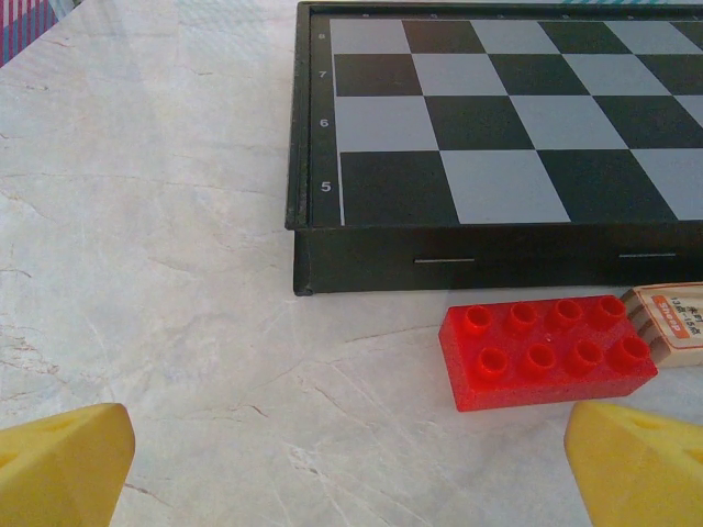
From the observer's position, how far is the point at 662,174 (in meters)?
0.167

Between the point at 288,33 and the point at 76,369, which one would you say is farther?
the point at 288,33

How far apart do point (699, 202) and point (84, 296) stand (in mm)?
240

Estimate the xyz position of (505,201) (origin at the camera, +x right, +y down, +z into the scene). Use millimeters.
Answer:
(58, -23, 155)

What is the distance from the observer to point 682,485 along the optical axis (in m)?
0.064

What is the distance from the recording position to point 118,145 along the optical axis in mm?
235

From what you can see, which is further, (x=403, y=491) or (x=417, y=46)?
(x=417, y=46)

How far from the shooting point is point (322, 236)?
0.482 feet

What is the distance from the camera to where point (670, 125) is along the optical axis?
0.187 meters

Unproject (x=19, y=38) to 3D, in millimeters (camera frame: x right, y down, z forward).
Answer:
(-268, -186, 351)

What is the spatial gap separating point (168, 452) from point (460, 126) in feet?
0.544

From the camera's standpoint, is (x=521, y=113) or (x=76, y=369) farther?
(x=521, y=113)

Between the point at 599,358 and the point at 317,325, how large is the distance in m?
0.098

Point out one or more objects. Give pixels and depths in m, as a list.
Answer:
- red brick (545, 351): 0.138 m

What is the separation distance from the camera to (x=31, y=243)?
19.2 cm

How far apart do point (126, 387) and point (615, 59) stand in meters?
0.274

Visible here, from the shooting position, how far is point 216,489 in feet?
0.435

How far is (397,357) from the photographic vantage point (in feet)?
0.529
